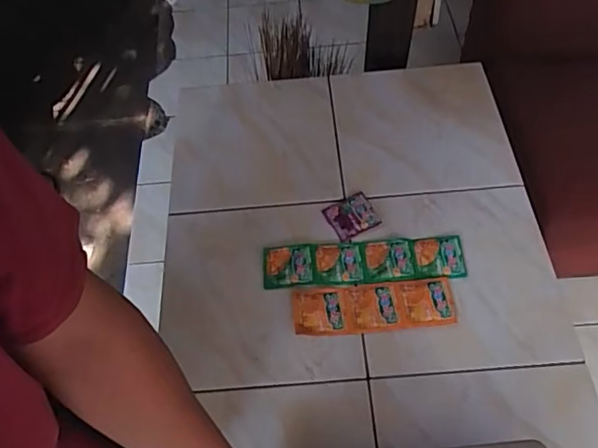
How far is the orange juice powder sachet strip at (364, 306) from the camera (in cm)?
77.3
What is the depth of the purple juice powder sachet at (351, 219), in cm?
85.8
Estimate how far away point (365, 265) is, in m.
0.808
